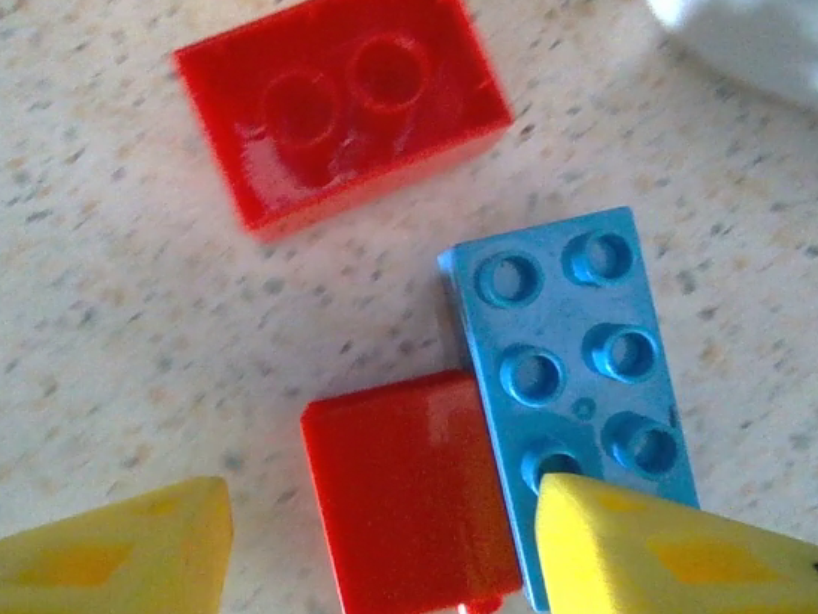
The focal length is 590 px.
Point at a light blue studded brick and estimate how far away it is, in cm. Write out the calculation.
Position in the image: (553, 301)
Endpoints: (489, 430), (671, 382)
Apparent span = √((671 − 489)² + (430 − 382)²) = 188 px
Actual span ≈ 3.2 cm
Depth = focal length × actual span ÷ apparent span = 590 × 3.2 ÷ 188 = 10.0 cm
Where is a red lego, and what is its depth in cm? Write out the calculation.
Position in the image: (339, 99)
Endpoints: (216, 149), (478, 42)
Apparent span = √((478 − 216)² + (149 − 42)²) = 283 px
Actual span ≈ 4.6 cm
Depth = focal length × actual span ÷ apparent span = 590 × 4.6 ÷ 283 = 9.6 cm
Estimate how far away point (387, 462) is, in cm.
10.0
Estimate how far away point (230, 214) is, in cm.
11.6
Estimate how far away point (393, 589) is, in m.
0.099
